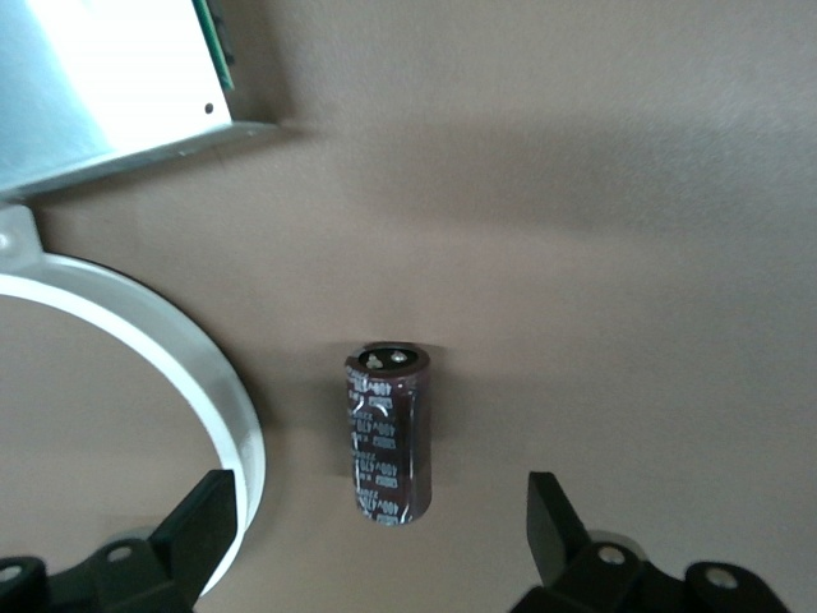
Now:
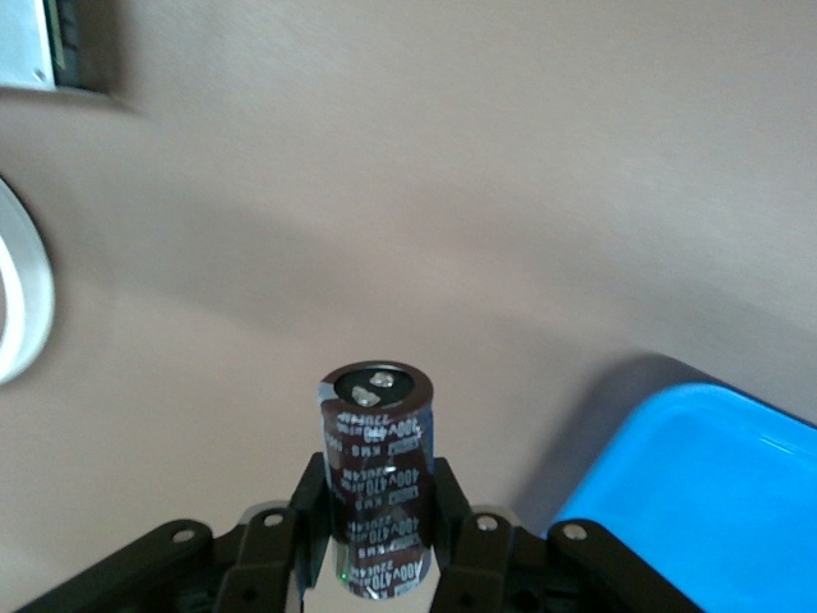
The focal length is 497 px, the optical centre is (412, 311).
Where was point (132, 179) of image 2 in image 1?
[333, 237]
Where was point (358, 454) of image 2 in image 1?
moved
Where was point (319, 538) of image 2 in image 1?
on the gripper
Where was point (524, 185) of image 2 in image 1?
out of view
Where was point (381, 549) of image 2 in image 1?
moved
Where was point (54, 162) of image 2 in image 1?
[222, 251]
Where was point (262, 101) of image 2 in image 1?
[507, 50]
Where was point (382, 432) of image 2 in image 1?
moved
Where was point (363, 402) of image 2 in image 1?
moved
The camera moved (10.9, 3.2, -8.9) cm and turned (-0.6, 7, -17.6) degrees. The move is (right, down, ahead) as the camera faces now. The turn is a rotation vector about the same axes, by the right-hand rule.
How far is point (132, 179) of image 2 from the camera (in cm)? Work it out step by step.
Match in image 1: (333, 237)
Lens distortion: small
Corrected for the turn = (333, 237) rotated by (0.6, -7, 17.6) degrees = (298, 199)
Shift in x = 298 − 132 = 166 px
Pixels from centre = 298 − 412 = -114 px
Depth = (focal length × move right − pixels from centre × move ahead) / shift = (497 × 10.9 − (-114) × (-8.9)) / 166 = (5417.3 − 1014.6) / 166 = 4402.7 / 166 = 26.5 cm
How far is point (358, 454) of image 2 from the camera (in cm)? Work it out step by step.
Match in image 1: it moved, so can't triangulate
Depth ≈ 11.7 cm
